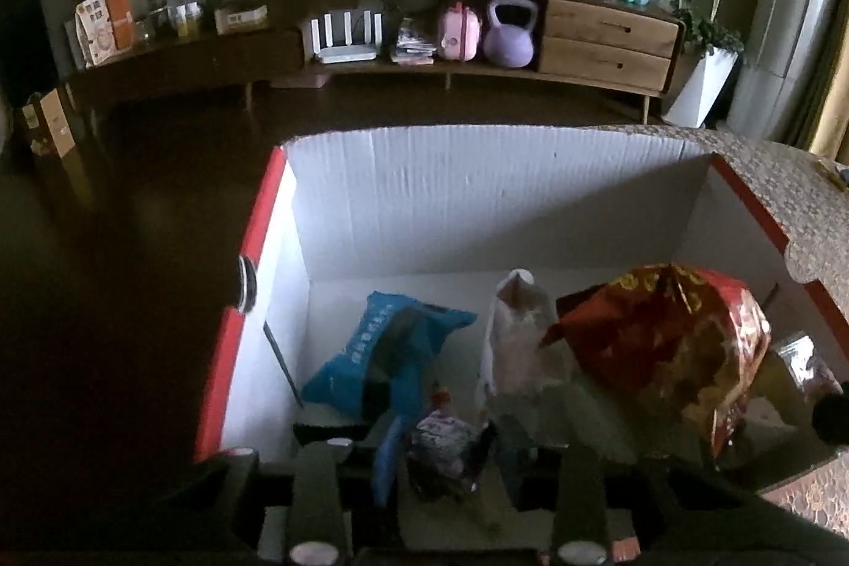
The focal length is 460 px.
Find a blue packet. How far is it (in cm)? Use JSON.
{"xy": [377, 374], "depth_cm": 22.4}
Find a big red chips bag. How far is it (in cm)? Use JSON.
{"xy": [672, 338], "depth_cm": 15.7}
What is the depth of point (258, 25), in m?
1.311
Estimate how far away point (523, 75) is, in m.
1.461
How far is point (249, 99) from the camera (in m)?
1.543
